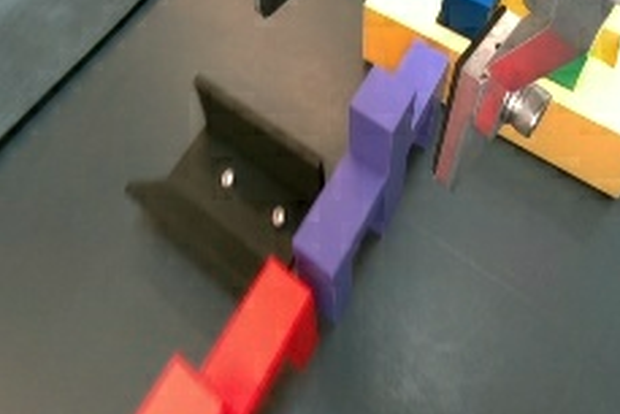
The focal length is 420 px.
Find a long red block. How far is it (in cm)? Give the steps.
Position in the image: (274, 323)
Edges: (227, 324), (284, 360)
Size in the image = √((284 - 227)² + (360 - 324)²) = 67 px
True size ≈ 3.5 cm
Distance = focal length · true size / size in the image = 420 · 3.5 / 67 = 21.9 cm
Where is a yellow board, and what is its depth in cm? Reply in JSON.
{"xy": [602, 131], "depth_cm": 30.3}
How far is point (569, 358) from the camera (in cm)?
28.4
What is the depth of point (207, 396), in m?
0.186
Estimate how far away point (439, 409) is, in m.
0.273
